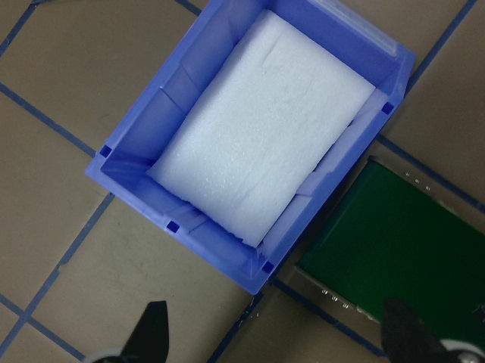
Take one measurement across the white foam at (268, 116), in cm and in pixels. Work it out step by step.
Physical size ≈ 25.1 cm
Edge pixels: (202, 209), (320, 46)
Size in pixels = √((320 − 202)² + (209 − 46)²) = 201 px
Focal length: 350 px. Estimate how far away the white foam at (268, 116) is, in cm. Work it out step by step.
Depth = focal length × physical size / size in pixels = 350 × 25.1 / 201 = 43.7 cm
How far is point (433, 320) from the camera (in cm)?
39.2
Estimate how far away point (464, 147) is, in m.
0.461
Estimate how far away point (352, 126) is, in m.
0.402
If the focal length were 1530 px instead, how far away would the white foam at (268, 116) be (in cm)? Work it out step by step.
Depth = focal length × physical size / size in pixels = 1530 × 25.1 / 201 = 191.1 cm
